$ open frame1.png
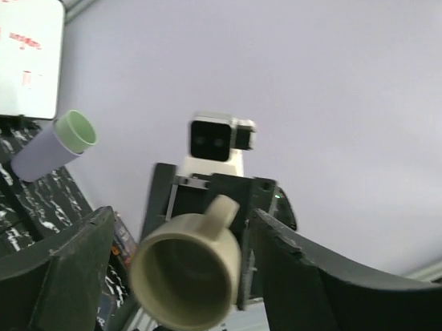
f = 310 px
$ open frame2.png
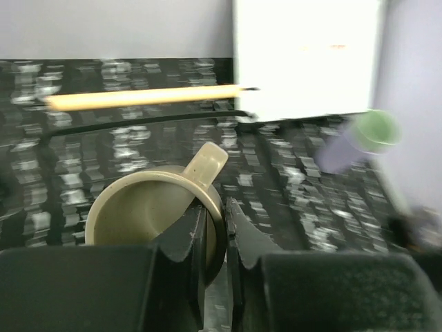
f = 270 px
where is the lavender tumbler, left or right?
right

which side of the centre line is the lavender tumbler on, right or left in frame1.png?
left

